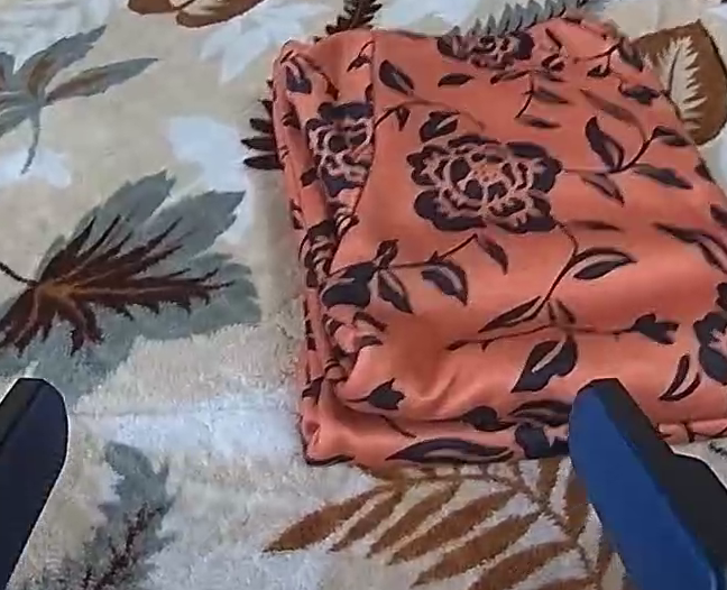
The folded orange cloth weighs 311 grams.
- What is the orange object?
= It is a folded piece of fabric.
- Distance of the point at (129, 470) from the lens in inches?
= 10.8
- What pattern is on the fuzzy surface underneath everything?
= Large leaves
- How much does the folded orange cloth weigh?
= The folded orange cloth weighs 311 grams.
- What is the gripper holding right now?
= Nothing
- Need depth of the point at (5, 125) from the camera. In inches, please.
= 15.5
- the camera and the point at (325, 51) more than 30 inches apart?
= No.
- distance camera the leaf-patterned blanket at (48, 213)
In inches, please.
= 14.0
